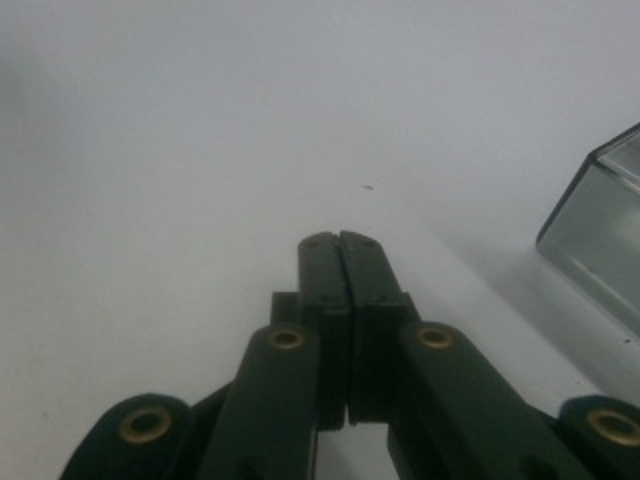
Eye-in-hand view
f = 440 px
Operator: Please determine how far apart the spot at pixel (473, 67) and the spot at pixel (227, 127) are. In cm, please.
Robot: 11 cm.
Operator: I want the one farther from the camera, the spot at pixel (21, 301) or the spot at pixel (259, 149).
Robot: The spot at pixel (259, 149).
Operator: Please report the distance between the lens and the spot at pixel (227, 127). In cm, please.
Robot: 18 cm.
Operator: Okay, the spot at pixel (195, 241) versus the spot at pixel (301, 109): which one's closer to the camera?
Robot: The spot at pixel (195, 241).
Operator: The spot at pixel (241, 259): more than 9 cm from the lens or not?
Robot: Yes.
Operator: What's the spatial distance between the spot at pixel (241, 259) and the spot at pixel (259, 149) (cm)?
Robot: 5 cm.
